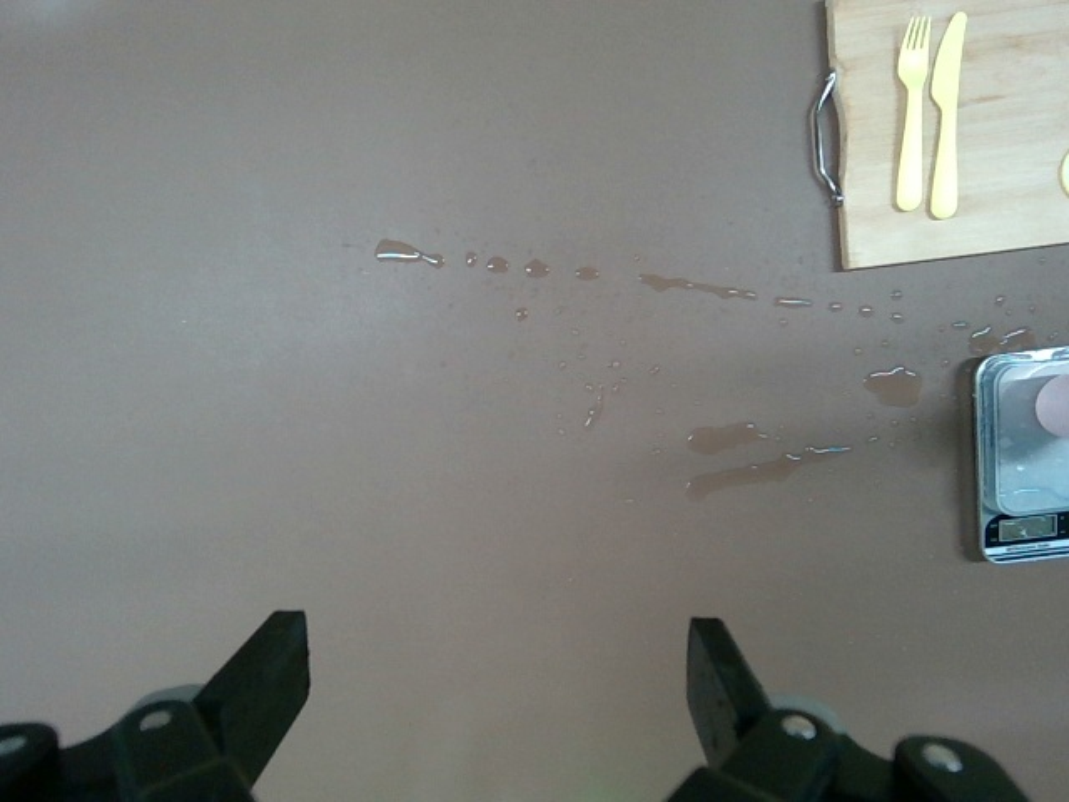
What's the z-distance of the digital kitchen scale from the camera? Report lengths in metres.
0.581
